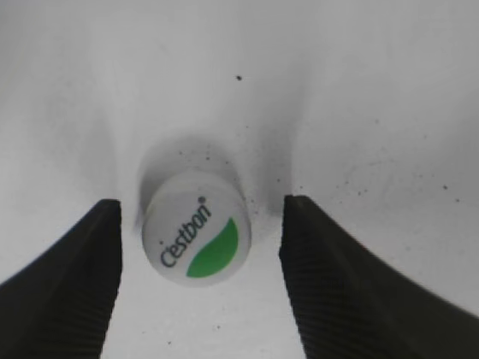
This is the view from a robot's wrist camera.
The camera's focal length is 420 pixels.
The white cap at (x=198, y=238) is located 1 centimeter from the end effector's fingertips.
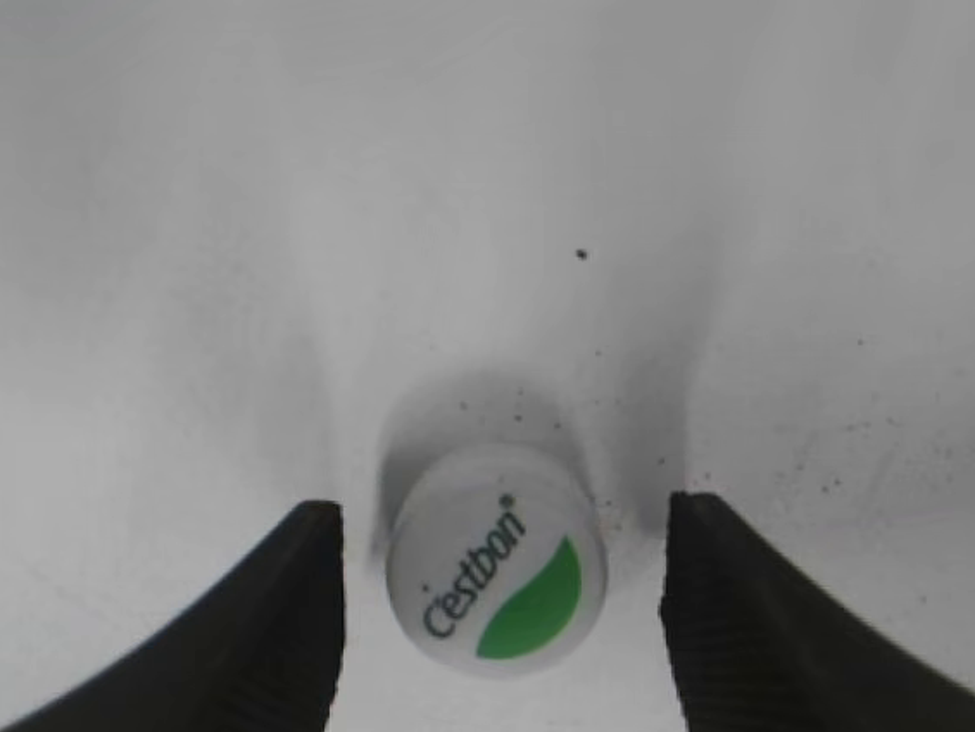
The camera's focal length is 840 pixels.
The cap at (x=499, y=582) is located 1 centimeter from the end effector's fingertips.
